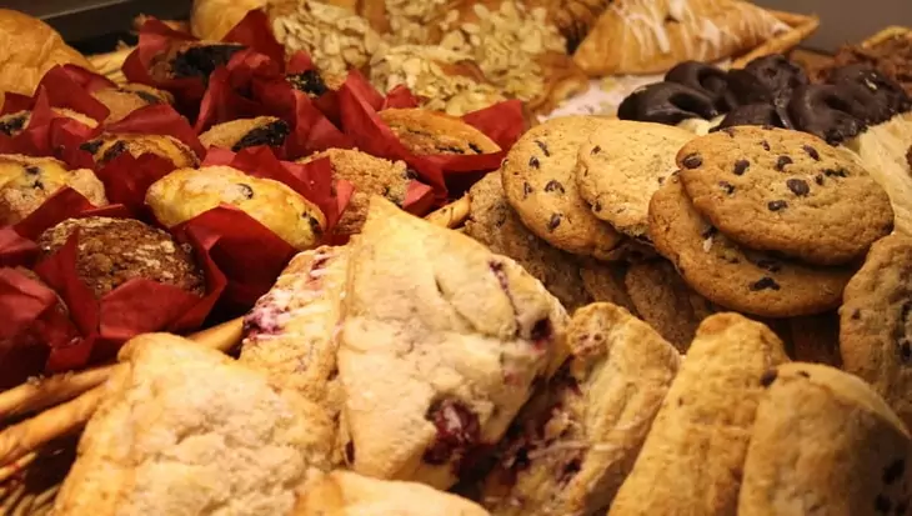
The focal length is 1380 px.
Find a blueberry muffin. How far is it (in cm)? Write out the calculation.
Position in the image: (239, 195)
Edges: (150, 186), (325, 220)
Apparent size = √((325 − 150)² + (220 − 186)²) = 178 px
Real size ≈ 8.4 cm
Depth = focal length × real size / apparent size = 1380 × 8.4 / 178 = 65.1 cm
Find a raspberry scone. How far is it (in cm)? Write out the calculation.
Position in the image: (436, 346)
Edges: (424, 481), (446, 231)
Apparent size = √((446 − 424)² + (481 − 231)²) = 251 px
Real size ≈ 9.5 cm
Depth = focal length × real size / apparent size = 1380 × 9.5 / 251 = 52.2 cm
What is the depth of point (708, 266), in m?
0.579
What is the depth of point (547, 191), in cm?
64.7
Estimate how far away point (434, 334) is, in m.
0.522
